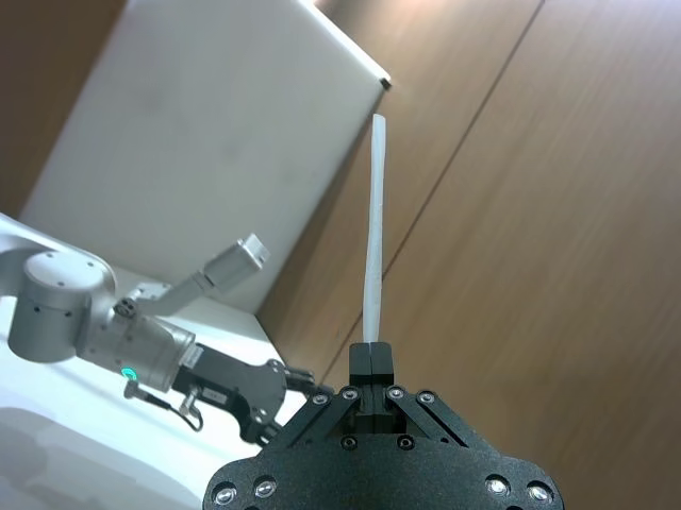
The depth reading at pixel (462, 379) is 55.6 centimetres.
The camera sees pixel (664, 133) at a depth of 46.4 centimetres.
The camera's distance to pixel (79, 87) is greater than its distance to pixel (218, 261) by 36.7 centimetres.
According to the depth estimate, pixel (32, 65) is 65.4 centimetres from the camera.
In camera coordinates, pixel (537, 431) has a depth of 46.0 centimetres.
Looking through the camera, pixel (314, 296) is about 86.4 centimetres away.
